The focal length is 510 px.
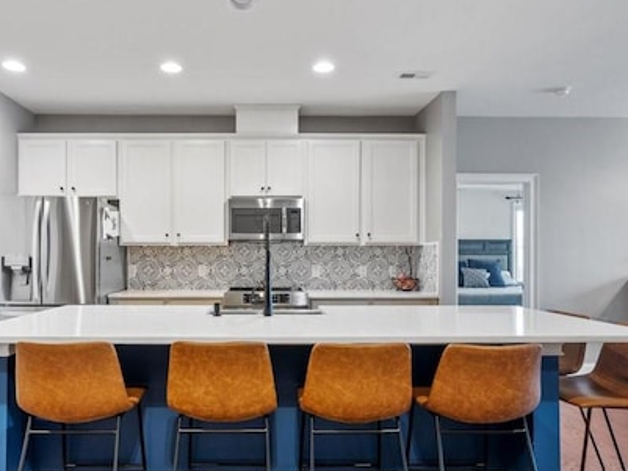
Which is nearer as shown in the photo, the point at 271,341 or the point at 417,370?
the point at 271,341

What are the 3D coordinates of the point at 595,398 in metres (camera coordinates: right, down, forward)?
(1.21, 0.71, 2.30)

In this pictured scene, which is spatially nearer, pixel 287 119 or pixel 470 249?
pixel 287 119

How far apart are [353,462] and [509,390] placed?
2.77 feet

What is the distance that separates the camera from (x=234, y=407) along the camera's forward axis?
1.92 m

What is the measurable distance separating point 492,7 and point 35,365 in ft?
9.78

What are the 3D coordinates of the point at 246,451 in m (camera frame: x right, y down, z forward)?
(-0.33, 1.04, 2.38)

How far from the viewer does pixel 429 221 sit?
190 inches

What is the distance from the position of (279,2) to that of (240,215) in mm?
2127

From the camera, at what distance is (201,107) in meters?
4.75

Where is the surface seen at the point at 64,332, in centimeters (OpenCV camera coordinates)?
(-102, 40, 199)

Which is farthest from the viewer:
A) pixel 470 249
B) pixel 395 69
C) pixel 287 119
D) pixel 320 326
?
pixel 470 249

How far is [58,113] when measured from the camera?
16.0 feet

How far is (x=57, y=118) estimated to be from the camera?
4.91 meters

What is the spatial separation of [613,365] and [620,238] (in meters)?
3.39

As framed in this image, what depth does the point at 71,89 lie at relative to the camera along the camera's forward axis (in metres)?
4.20

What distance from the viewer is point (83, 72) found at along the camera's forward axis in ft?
12.5

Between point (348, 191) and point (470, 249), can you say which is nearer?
point (348, 191)

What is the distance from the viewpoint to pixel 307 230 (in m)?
4.82

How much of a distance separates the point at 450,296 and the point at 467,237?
551cm

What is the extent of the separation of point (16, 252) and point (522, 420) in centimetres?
371

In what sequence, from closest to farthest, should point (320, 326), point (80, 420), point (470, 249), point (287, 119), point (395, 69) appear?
point (80, 420) → point (320, 326) → point (395, 69) → point (287, 119) → point (470, 249)

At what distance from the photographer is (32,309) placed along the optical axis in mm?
3882
